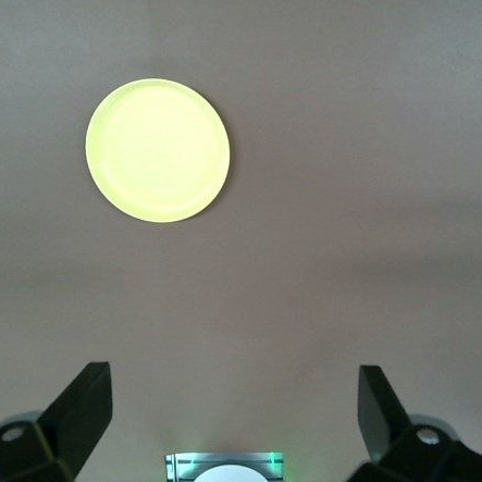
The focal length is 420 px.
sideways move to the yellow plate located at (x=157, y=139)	Left 13cm
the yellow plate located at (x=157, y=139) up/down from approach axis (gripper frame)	Up 12cm
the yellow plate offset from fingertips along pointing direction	41cm
